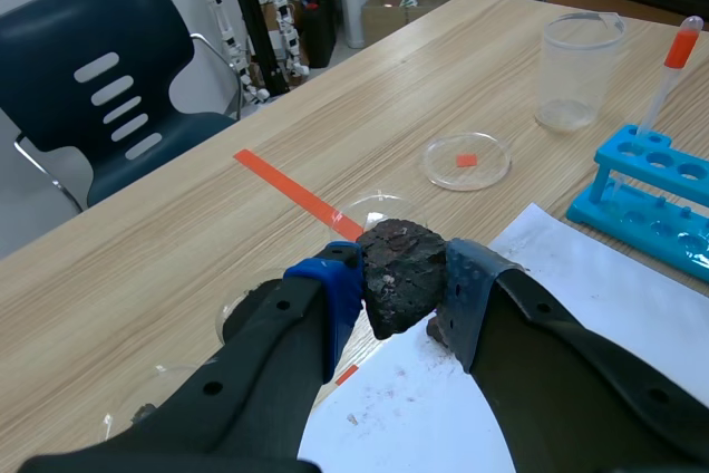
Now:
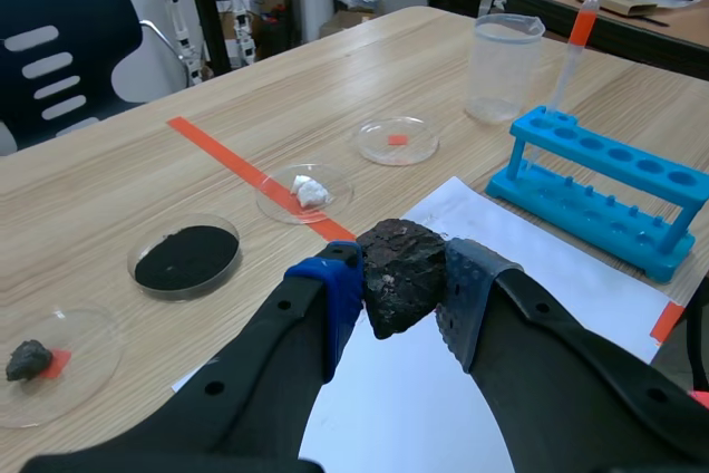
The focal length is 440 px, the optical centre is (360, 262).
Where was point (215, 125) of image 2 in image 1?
[281, 156]
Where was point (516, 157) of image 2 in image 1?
[600, 181]
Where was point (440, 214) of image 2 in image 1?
[520, 248]
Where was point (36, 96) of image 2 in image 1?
[104, 121]
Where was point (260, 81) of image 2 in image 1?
[318, 102]
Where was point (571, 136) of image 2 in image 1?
[667, 163]
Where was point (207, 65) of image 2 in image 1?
[253, 60]
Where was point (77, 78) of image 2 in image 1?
[139, 98]
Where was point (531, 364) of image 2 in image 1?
on the gripper
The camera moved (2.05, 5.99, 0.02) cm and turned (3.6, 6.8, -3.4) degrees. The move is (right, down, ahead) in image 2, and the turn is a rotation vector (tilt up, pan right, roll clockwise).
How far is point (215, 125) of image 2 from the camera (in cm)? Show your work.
Match in image 1: (281, 156)
Lens distortion: small
With the camera's turn undone = (281, 156) rotated by (-3.6, -6.8, 3.4) degrees = (233, 176)
Shift in y = 176 - 125 = 51 px
Pixels from centre = 176 - 262 = -86 px
Depth = (focal length * move down - pixels from centre * move ahead) / shift = (440 * 5.99 - (-86) * 0.02) / 51 = (2635.6 - (-1.72)) / 51 = 2637.32 / 51 = 51.7 cm
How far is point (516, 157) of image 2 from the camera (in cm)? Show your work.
Match in image 1: (600, 181)
Lens distortion: small
With the camera's turn undone = (600, 181) rotated by (-3.6, -6.8, 3.4) degrees = (538, 225)
Shift in y = 225 - 157 = 68 px
Pixels from centre = 225 - 262 = -37 px
Depth = (focal length * move down - pixels from centre * move ahead) / shift = (440 * 5.99 - (-37) * 0.02) / 68 = (2635.6 - (-0.74)) / 68 = 2636.34 / 68 = 38.8 cm
